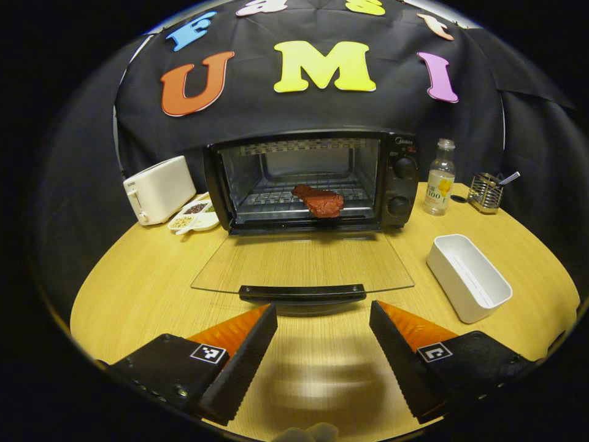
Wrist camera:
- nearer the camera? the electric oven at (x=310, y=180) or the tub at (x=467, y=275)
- The tub
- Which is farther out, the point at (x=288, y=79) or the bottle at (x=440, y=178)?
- The point at (x=288, y=79)
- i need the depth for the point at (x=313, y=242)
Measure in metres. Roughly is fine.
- 0.32 metres
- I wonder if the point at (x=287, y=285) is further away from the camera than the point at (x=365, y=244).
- Nope
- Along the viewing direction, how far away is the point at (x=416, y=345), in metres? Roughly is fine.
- 0.07 metres
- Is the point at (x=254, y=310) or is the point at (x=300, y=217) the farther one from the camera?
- The point at (x=300, y=217)
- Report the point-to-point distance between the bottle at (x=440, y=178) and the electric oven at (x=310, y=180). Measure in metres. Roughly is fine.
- 0.30 metres
